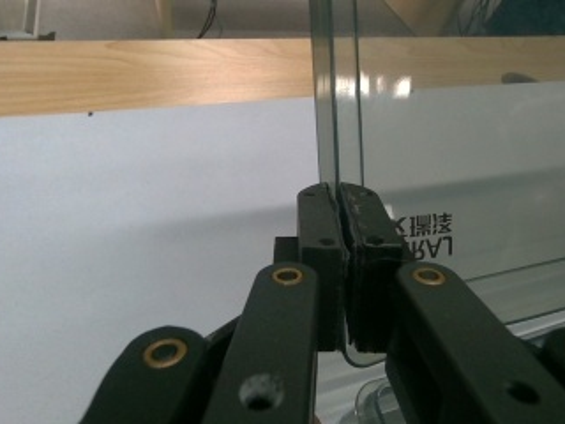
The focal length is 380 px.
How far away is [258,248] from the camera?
6.62 inches

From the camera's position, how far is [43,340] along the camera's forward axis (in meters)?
0.133

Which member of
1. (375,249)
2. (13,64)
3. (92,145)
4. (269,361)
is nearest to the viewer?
(269,361)

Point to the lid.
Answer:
(495, 177)

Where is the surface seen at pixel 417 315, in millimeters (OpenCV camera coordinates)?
(23, 18, 65)

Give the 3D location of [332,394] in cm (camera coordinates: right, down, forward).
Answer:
(1.7, 6.2, 12.9)

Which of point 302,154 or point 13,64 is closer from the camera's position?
point 302,154

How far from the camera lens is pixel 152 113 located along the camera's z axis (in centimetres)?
20.8

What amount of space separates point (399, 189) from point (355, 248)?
2.55 inches

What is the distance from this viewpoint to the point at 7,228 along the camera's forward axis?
0.155m

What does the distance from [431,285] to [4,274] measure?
0.495ft

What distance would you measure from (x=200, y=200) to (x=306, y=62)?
176 millimetres

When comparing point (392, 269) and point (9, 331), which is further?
point (9, 331)

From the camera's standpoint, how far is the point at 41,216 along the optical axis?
161 millimetres

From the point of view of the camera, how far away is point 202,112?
8.46 inches

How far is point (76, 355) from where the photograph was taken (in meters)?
0.132

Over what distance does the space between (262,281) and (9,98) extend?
231 mm

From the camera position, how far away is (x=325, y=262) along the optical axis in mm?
81
